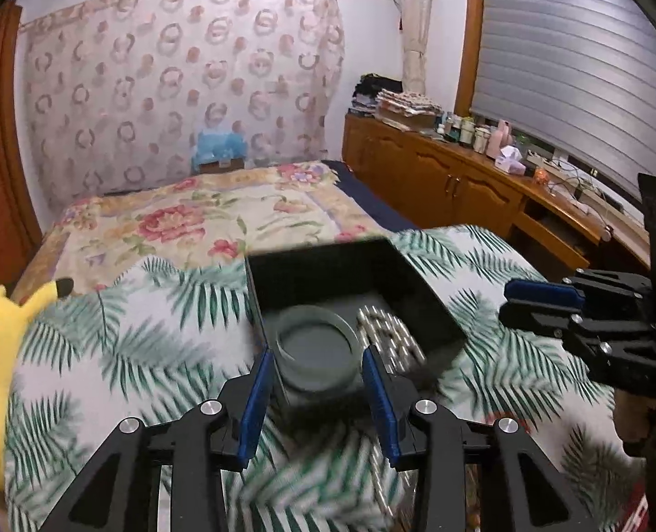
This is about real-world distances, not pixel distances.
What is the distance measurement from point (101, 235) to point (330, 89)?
178.4 cm

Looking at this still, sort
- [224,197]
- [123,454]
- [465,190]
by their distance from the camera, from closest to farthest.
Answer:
[123,454] < [224,197] < [465,190]

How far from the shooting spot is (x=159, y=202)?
3.343ft

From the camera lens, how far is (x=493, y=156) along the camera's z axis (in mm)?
1277

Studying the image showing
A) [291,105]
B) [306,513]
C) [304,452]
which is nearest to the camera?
[306,513]

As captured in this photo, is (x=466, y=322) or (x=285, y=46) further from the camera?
(x=285, y=46)

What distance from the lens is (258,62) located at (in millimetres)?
1500

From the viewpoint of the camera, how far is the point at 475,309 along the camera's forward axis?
0.899ft

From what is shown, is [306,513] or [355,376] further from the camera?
[355,376]

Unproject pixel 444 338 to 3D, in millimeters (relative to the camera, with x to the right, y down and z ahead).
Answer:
(86, 52, 190)

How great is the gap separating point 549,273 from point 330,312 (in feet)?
5.287

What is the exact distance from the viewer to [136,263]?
0.655 meters

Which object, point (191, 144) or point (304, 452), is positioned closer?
point (304, 452)

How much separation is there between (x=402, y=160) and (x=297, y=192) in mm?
810

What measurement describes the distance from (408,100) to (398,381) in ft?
5.982

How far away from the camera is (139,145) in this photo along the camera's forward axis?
1.440 meters

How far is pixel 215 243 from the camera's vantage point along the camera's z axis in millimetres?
808

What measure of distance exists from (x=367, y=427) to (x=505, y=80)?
197.7cm

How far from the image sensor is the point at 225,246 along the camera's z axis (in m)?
0.799

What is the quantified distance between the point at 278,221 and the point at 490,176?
3.232 feet

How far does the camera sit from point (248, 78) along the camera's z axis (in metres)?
1.552

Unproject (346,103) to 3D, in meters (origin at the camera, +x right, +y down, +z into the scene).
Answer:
(0.153, -1.290, 1.963)

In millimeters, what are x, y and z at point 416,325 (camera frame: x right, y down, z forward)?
(73, 49, 222)
